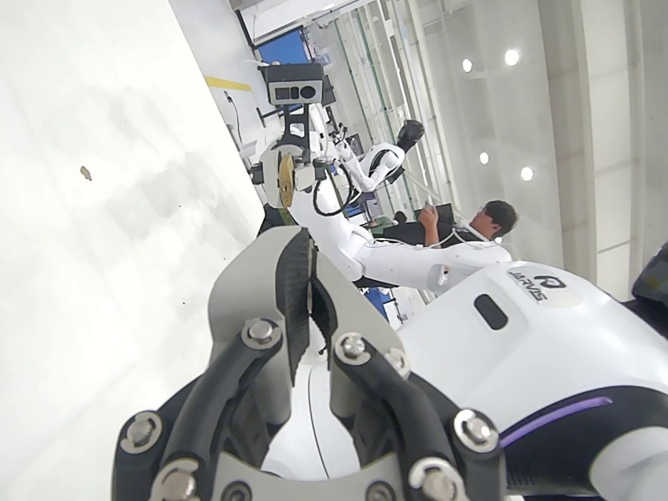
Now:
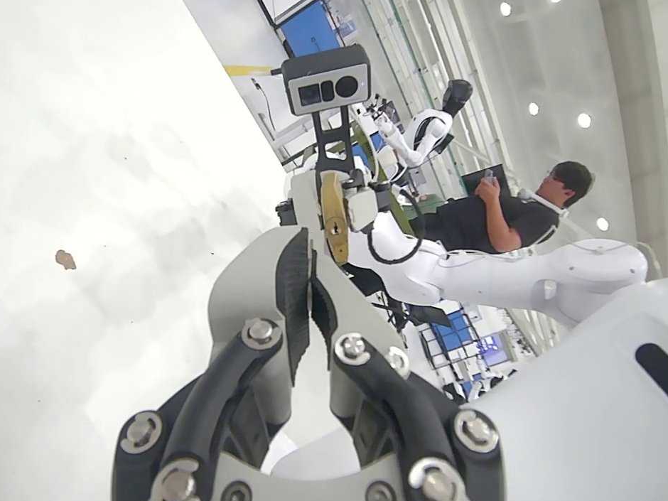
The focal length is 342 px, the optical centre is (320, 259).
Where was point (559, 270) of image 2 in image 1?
[449, 258]
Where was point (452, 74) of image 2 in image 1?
[414, 116]
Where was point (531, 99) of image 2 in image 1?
[483, 149]
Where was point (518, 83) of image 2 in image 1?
[472, 133]
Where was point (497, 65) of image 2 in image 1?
[455, 113]
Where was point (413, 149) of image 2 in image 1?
[367, 176]
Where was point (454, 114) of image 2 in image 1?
[407, 150]
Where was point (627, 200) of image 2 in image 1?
[557, 245]
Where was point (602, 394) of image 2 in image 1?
[449, 328]
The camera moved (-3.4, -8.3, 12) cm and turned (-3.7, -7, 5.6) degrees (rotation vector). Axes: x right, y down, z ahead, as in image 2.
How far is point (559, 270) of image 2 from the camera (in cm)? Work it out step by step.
In image 1: (449, 258)
Lens distortion: too large to triangulate
Estimated depth: about 50.4 cm
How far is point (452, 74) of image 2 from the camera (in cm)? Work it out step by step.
In image 1: (414, 116)
Lens distortion: small
Without the rotation = (414, 116) rotated by (3.7, 7, -5.6) degrees = (448, 71)
Parallax in x = 448 - 452 = -4 px, too small to triangulate
Estimated depth: about 507.3 cm
